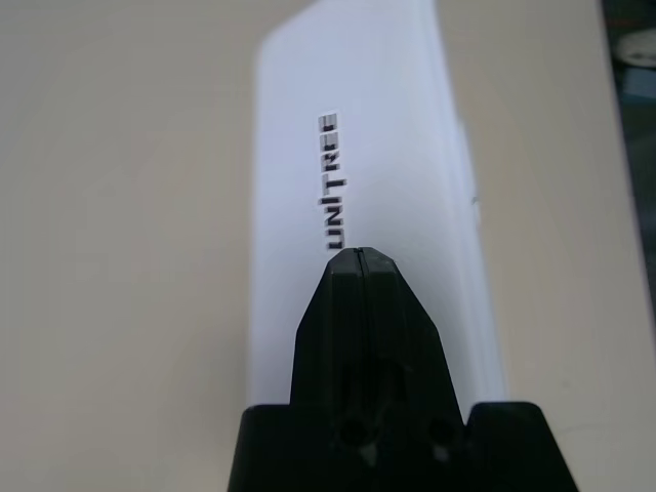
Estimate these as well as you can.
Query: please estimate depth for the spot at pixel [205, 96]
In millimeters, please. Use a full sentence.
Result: Relative to the camera, the spot at pixel [205, 96] sits at a depth of 223 mm.
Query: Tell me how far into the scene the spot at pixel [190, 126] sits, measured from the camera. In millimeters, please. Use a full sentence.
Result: From the viewpoint of this photo, the spot at pixel [190, 126] is 217 mm away.
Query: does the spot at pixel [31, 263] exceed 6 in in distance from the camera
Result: Yes
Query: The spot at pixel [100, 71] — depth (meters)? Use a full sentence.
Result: The distance from the camera to the spot at pixel [100, 71] is 0.251 m.
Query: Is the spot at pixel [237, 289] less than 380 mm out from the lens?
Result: Yes
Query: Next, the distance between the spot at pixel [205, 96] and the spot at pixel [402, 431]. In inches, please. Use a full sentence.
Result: The straight-line distance between the spot at pixel [205, 96] and the spot at pixel [402, 431] is 8.3 in.
